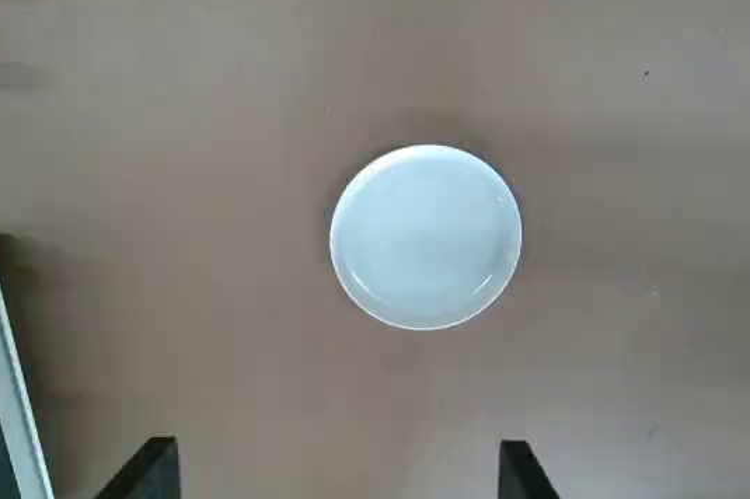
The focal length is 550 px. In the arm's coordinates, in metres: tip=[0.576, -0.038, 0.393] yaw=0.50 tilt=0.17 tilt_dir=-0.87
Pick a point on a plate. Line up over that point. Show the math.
Plate: pixel (426, 222)
Spot straight below the gripper: (354, 207)
Gap right in the image ≈ 0.071 m
Gap up in the image ≈ -0.017 m
Image right, in the arm's axes = (cos(yaw), sin(yaw)) = (cos(0.50), sin(0.50)) = (0.878, 0.479)
Image up, in the arm's axes = (-sin(yaw), cos(yaw)) = (-0.479, 0.878)
Move = gap right * image right + gap up * image up = 0.071 * (0.878, 0.479) + (-0.017) * (-0.479, 0.878) = (0.070, 0.019) m
New position = tip + move = (0.576, -0.038) + (0.070, 0.019) = (0.646, -0.019) m
Distance to move = sqrt(0.070^2 + 0.019^2) = 0.073 m
Lined up already (within 0.02 m)? 0.073 >= 0.02, so no
